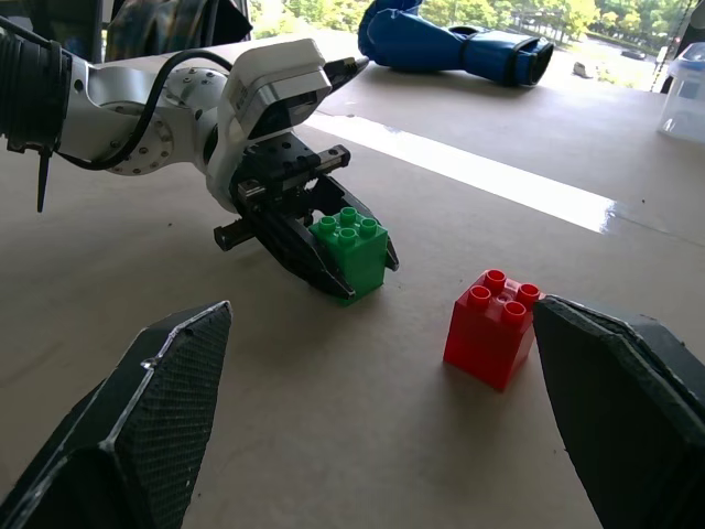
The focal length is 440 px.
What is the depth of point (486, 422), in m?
0.19
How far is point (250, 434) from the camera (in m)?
0.18
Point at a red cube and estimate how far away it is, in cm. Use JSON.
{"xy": [492, 326], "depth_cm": 18.7}
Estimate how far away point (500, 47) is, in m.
0.59
